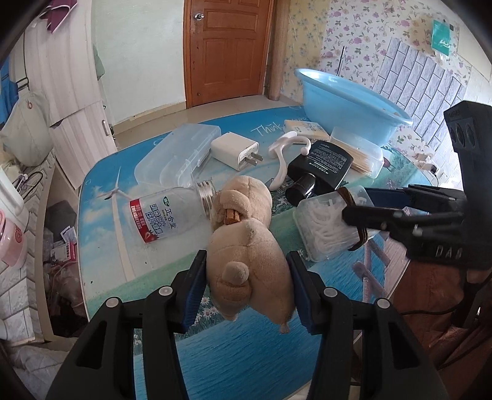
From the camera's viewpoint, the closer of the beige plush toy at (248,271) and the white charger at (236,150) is the beige plush toy.
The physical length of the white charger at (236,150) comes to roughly 63 mm.
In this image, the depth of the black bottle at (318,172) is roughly 189 mm.
